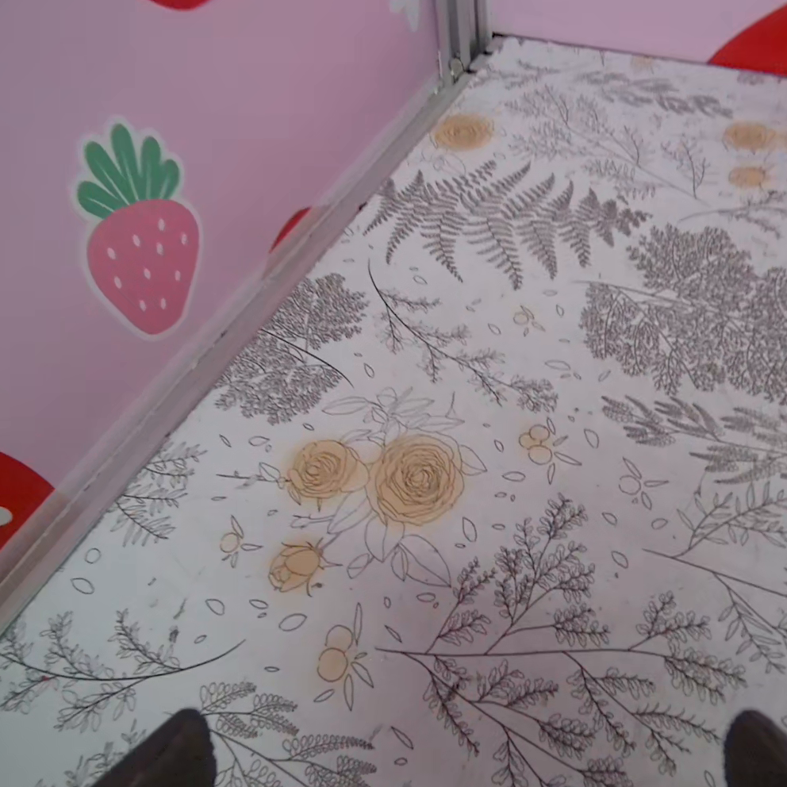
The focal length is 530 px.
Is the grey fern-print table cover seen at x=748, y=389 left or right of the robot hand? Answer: right
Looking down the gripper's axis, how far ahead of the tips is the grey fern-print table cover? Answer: 14.5 cm
